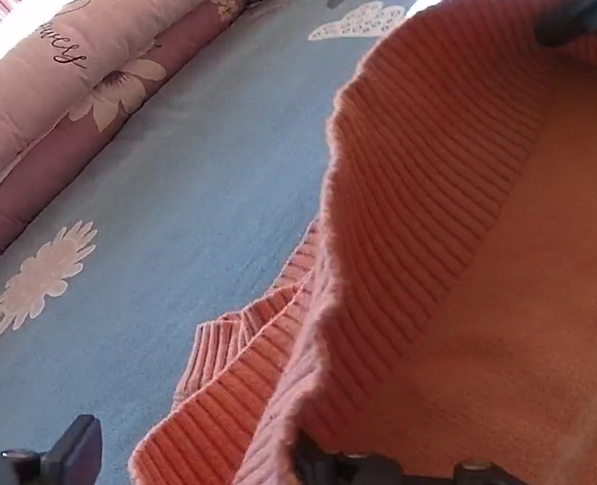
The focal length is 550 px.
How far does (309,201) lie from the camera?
37.5 cm

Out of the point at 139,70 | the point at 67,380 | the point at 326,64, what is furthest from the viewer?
the point at 139,70

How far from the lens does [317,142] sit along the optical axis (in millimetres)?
425

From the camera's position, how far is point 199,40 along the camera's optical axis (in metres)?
0.702

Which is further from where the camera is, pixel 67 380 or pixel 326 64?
pixel 326 64

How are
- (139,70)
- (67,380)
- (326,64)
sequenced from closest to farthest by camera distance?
(67,380) → (326,64) → (139,70)

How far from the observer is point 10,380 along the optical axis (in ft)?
1.381

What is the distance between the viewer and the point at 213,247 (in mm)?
398

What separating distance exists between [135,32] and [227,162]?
26.8 cm

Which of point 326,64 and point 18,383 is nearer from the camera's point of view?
point 18,383

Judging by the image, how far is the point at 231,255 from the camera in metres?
0.381

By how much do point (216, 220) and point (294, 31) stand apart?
1.050 ft

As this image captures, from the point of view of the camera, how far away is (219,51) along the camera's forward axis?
0.734m

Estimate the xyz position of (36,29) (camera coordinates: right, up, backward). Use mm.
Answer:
(-313, 278, -604)

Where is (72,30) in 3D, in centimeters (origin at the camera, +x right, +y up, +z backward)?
(-25.6, 26.0, -58.8)

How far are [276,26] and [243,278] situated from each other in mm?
446

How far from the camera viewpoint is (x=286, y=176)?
0.412 metres

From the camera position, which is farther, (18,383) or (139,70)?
(139,70)

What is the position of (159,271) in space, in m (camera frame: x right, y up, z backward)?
(-0.106, -0.022, -0.416)

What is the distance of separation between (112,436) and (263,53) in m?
0.476

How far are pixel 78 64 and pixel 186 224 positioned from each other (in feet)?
0.959

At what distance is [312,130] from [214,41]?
37.8cm

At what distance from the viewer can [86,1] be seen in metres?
0.610
